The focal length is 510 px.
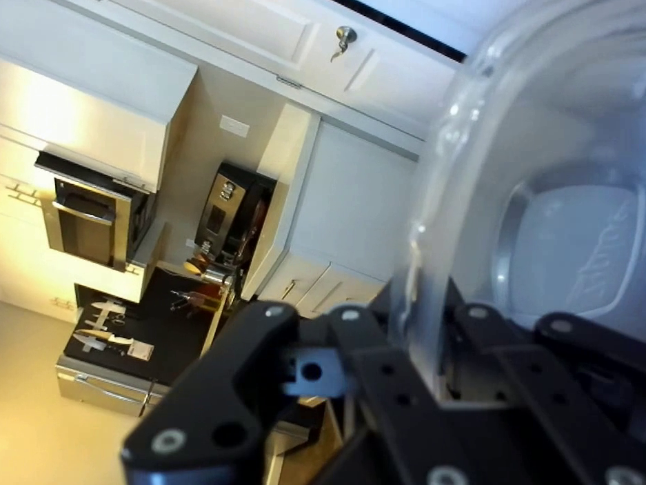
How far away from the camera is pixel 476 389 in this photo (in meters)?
0.116

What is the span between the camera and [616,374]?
107mm

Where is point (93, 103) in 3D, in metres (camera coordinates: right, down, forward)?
(-0.977, -0.590, 2.162)

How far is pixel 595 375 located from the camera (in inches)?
4.38

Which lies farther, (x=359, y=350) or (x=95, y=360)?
(x=95, y=360)

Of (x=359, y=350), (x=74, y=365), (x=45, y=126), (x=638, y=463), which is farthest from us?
(x=74, y=365)

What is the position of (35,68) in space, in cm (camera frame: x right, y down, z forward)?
(-118.4, -71.6, 209.6)

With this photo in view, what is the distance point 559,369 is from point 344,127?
2228mm

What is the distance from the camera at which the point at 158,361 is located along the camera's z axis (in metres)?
4.197

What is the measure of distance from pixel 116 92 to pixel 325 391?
230.3cm

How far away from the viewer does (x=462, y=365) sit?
12.5 centimetres

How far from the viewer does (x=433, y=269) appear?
0.146m

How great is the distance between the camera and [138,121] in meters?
2.202

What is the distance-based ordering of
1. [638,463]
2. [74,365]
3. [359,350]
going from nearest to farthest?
1. [638,463]
2. [359,350]
3. [74,365]

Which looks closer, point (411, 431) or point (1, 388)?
point (411, 431)

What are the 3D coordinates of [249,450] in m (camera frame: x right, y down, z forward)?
(-0.013, 0.035, 0.086)

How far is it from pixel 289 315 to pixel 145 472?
0.058 m

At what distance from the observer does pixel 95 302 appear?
413.8 cm

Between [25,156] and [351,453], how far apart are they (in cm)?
294.6

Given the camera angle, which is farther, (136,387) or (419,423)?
(136,387)

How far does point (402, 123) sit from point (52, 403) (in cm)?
395.7

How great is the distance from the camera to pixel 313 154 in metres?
2.225

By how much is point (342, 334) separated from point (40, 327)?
16.703ft
